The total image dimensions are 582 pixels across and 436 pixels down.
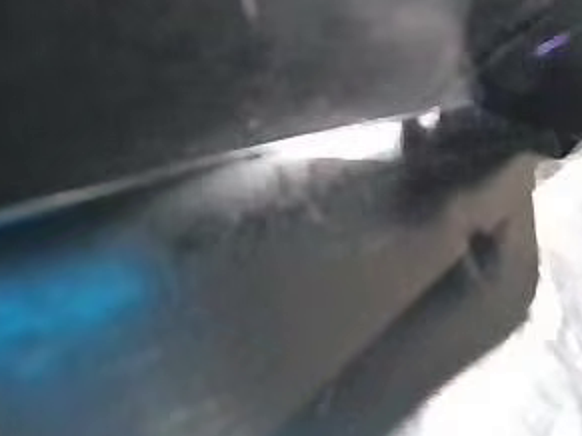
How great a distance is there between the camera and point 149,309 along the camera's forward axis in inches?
3.39

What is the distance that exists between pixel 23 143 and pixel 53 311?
0.022 meters

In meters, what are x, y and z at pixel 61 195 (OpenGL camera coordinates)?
(-0.032, 0.003, -0.084)

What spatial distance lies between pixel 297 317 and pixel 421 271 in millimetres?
30

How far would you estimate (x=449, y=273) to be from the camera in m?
0.119

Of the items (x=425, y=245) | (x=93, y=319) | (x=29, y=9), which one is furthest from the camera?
(x=425, y=245)

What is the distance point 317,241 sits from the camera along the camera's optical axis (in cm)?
10.7

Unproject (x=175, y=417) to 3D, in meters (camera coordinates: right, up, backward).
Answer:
(-0.015, -0.026, -0.084)

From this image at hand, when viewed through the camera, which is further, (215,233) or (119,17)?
(215,233)

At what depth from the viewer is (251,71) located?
0.278ft

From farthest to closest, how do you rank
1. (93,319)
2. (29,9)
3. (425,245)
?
(425,245)
(93,319)
(29,9)

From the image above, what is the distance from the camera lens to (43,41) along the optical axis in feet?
0.210

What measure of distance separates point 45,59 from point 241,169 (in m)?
0.042

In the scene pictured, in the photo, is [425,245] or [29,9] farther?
[425,245]

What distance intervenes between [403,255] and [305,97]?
0.122 ft

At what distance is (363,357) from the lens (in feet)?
0.335

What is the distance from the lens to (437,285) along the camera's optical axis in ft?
0.384

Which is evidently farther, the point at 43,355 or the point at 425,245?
the point at 425,245

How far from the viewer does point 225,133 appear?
0.093m

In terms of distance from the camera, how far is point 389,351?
10.6cm

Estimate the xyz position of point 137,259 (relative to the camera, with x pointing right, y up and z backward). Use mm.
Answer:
(-22, -6, -87)

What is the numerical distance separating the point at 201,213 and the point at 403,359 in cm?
4.4
